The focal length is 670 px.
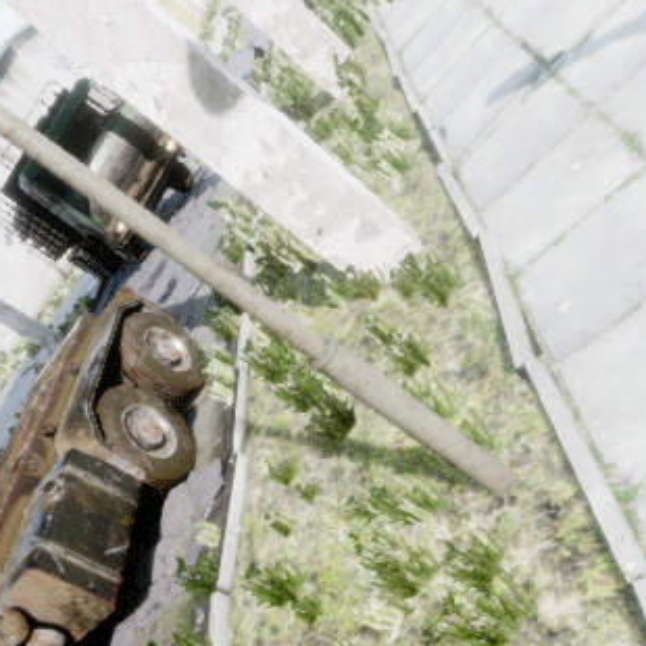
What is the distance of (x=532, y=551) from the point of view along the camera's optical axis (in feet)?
10.7

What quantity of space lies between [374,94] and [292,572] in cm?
653

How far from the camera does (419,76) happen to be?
8.76 meters

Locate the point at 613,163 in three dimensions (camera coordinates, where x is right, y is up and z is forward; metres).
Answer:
(1.79, 0.93, 4.74)

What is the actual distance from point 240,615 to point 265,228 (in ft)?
19.5

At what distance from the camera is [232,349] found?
27.9ft

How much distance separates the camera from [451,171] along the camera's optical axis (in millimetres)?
6502

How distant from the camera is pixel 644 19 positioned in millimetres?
5524

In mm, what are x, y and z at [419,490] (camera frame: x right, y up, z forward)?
(542, -978, 3800)

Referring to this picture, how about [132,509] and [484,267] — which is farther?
[132,509]

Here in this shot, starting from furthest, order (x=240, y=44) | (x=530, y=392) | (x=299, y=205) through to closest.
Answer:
(x=240, y=44), (x=299, y=205), (x=530, y=392)

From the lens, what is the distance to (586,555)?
305 centimetres

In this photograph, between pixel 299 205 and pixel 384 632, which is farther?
pixel 299 205

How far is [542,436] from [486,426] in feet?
1.41

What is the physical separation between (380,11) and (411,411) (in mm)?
10369

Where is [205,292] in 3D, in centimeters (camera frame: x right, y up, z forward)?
(-200, 43, 1121)

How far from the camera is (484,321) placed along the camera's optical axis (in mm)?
4742

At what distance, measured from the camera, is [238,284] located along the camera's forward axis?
2970mm

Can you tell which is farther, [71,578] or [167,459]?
[167,459]

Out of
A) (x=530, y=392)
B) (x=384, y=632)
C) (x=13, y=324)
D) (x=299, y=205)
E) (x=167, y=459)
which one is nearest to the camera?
(x=384, y=632)

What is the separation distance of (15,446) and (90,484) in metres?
2.22

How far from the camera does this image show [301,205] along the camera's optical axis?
19.0ft

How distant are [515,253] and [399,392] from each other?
6.65 ft
